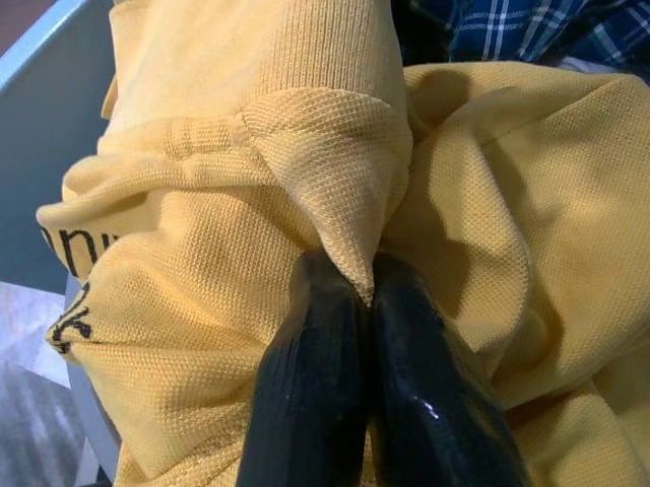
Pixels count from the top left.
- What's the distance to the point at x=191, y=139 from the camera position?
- About 10.5 centimeters.
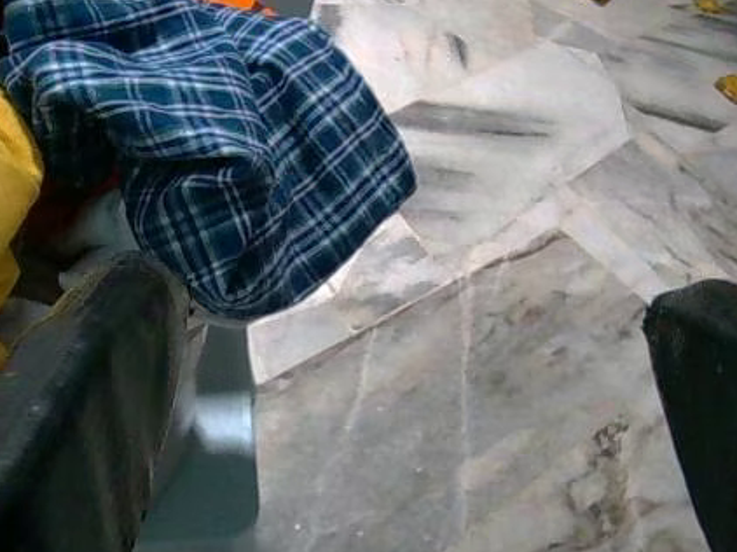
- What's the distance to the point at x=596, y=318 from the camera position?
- About 106.4 centimeters.
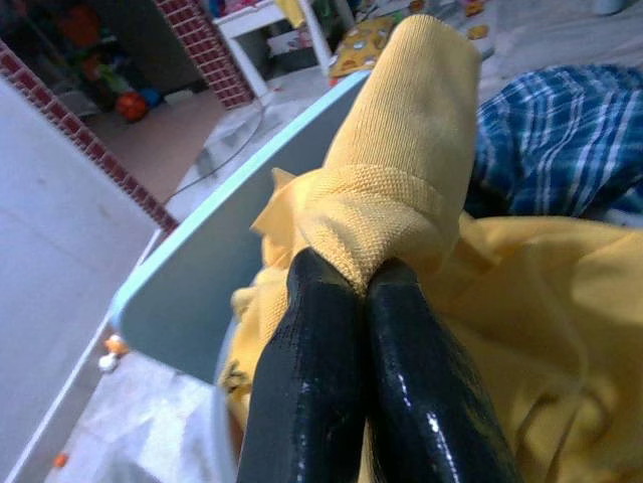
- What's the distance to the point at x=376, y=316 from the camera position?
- About 6.8 centimeters.
